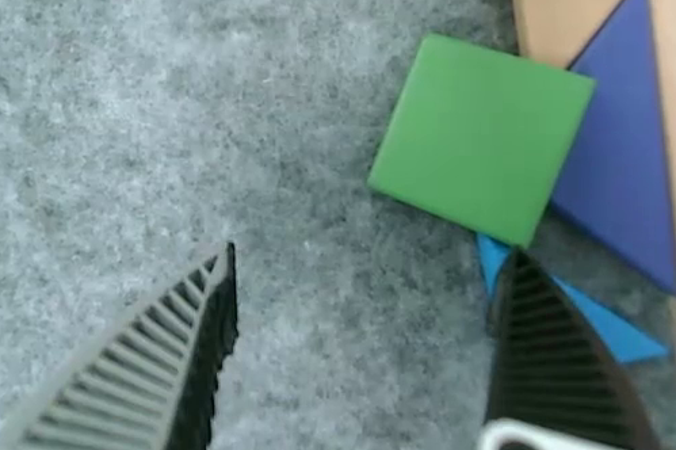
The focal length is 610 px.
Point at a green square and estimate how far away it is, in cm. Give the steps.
Location: (484, 126)
Edge pixels: (399, 101), (561, 166)
Span in the image = sqrt((561 - 399)**2 + (166 - 101)**2) = 175 px
Real span ~ 3.4 cm
Depth = focal length * real span / span in the image = 610 * 3.4 / 175 = 11.9 cm
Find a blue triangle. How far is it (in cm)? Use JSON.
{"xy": [630, 346], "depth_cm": 12.8}
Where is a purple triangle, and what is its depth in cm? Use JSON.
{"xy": [613, 183], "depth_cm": 12.7}
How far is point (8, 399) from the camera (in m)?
0.148
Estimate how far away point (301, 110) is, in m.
0.137
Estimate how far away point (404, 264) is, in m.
0.138
